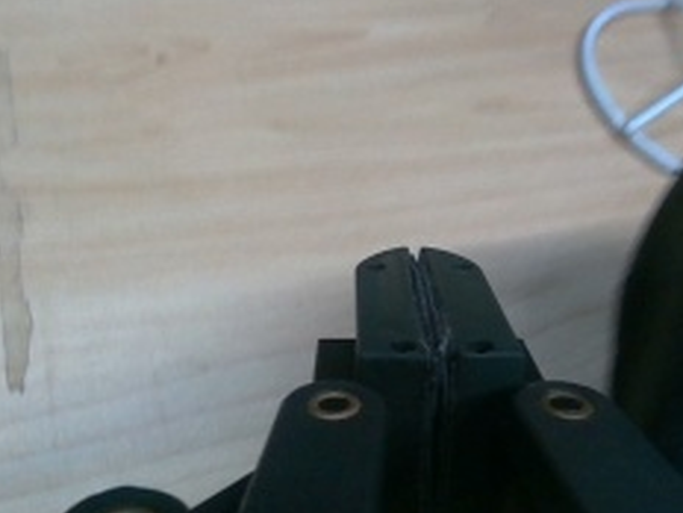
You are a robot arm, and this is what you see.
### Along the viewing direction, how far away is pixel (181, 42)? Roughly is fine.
It's roughly 28 cm from the lens.

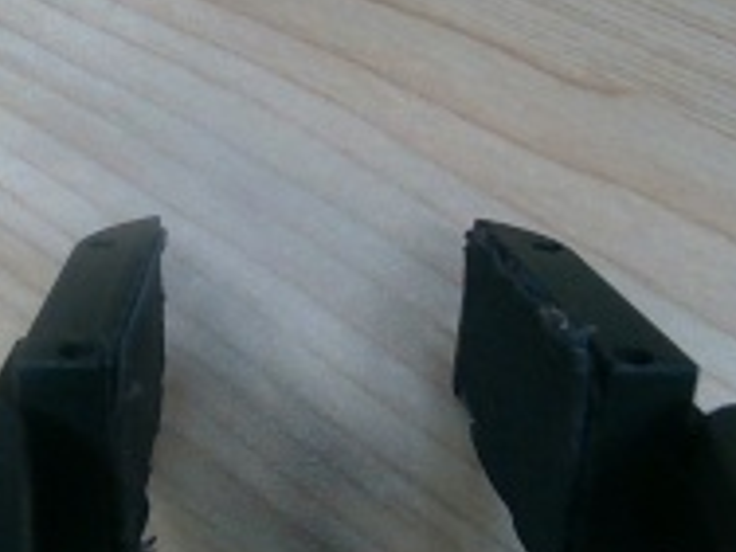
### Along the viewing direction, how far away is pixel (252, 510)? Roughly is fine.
It's roughly 11 cm from the lens.

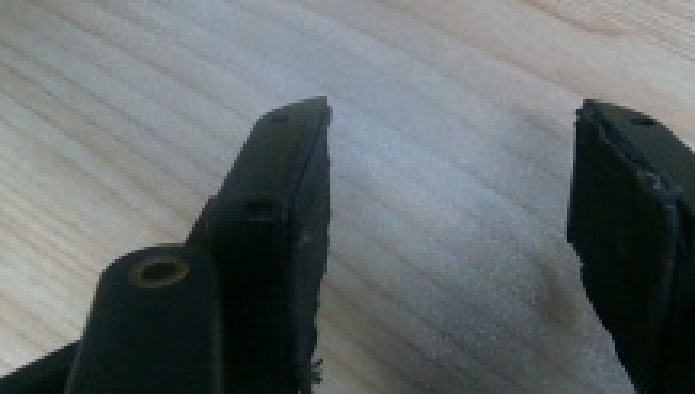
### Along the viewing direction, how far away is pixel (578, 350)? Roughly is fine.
It's roughly 11 cm from the lens.

